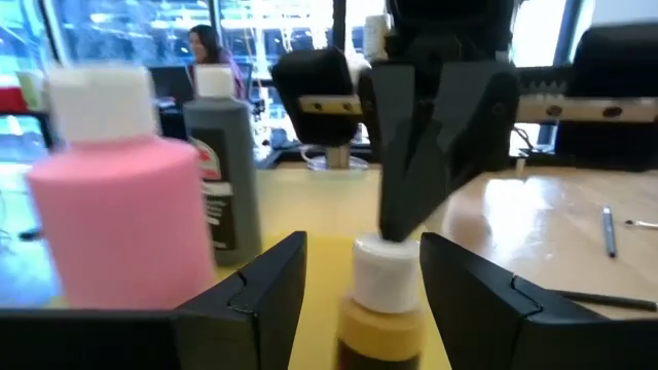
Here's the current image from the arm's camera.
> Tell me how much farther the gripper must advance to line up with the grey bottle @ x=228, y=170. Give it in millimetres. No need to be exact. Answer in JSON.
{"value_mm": 153}
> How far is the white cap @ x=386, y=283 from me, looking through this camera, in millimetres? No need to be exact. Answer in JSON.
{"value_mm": 107}
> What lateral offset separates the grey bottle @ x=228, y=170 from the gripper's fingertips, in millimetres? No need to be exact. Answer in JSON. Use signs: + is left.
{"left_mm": 91}
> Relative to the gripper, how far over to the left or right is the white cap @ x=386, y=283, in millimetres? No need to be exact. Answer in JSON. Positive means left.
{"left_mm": -7}
